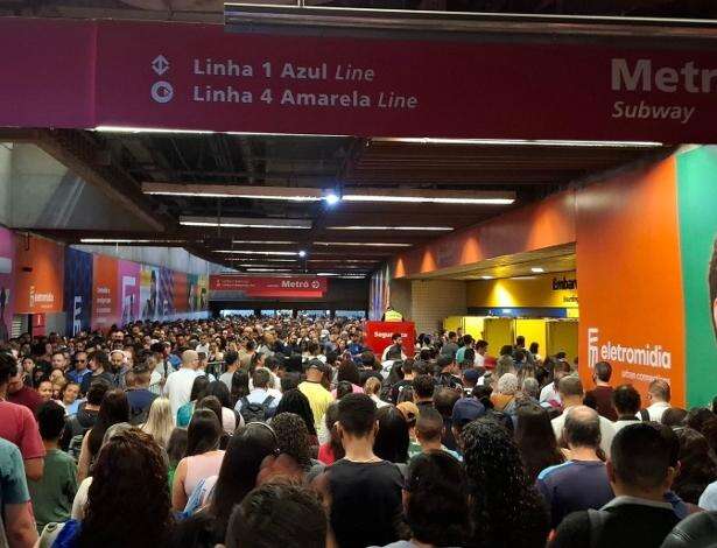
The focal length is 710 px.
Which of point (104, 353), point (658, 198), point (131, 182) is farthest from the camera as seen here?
point (131, 182)

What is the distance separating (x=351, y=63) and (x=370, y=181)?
526cm

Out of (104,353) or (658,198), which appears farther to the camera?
(104,353)

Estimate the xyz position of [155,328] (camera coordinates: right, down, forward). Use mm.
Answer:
(-5465, 1461, 19203)

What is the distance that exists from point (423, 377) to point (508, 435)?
3416mm

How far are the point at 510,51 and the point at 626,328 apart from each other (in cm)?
431

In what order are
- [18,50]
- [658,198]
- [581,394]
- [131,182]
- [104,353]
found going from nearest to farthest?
1. [18,50]
2. [581,394]
3. [658,198]
4. [104,353]
5. [131,182]

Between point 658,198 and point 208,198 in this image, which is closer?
point 658,198

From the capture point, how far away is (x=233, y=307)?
51.7 m

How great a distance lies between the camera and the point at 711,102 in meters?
4.57

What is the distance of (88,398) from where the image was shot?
5.71m

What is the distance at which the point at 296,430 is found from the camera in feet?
11.1

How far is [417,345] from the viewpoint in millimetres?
18703

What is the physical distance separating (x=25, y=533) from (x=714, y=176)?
19.2ft

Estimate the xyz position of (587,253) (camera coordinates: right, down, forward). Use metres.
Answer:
(2.89, -0.26, 9.02)

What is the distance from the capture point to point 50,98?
14.3 feet

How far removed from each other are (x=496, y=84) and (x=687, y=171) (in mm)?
2982

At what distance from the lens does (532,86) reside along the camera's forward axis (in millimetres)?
4605

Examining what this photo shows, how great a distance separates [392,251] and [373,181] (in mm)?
12845

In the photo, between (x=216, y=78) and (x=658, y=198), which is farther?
(x=658, y=198)

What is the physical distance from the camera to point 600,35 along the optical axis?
15.0 feet

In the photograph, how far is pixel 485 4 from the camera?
755 cm

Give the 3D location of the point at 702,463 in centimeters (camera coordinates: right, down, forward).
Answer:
(174, 96, 361)
